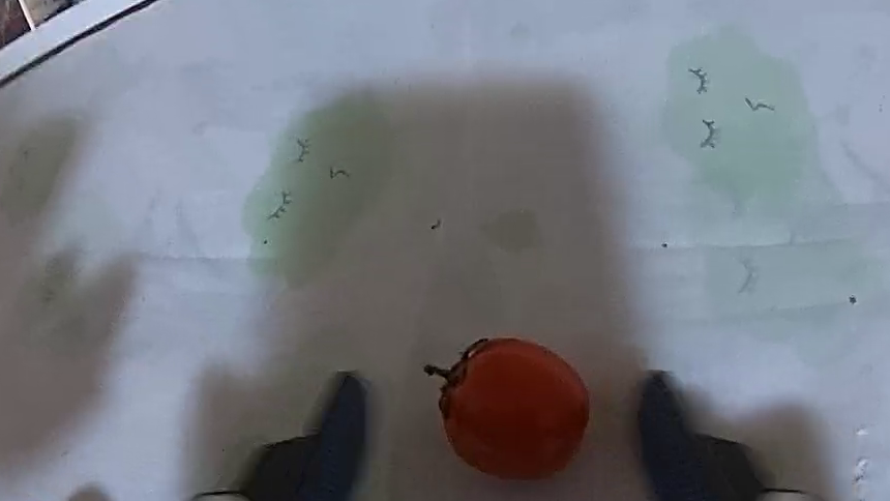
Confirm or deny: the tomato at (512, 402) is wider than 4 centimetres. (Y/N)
N
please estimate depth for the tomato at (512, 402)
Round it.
Around 11 centimetres.
